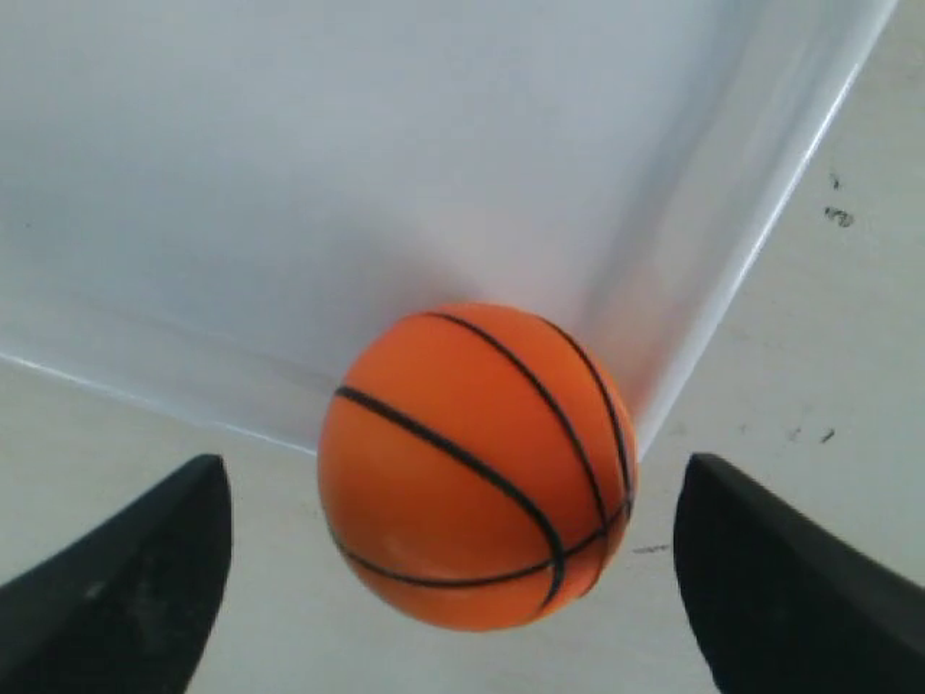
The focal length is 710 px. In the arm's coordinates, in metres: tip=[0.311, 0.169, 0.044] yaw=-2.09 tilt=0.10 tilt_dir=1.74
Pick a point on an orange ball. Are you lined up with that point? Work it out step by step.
Orange ball: at (476, 463)
Spot straight below the gripper: (457, 506)
Gap right in the picture ~ 0.003 m
Gap up in the picture ~ 0.012 m
Picture right, in the arm's axes = (cos(yaw), sin(yaw)) = (cos(-2.09), sin(-2.09)) = (-0.496, -0.868)
Picture up, in the arm's axes = (-sin(yaw), cos(yaw)) = (0.868, -0.496)
Move = gap right * picture right + gap up * picture up = 0.003 * (-0.496, -0.868) + 0.012 * (0.868, -0.496) = (0.009, -0.009) m
Goal = tip + move = (0.311, 0.169) + (0.009, -0.009) = (0.320, 0.160) m
Distance to move = sqrt(0.009**2 + (-0.009)**2) = 0.013 m
Lined up (within 0.02 m)? 0.013 < 0.02, so yes
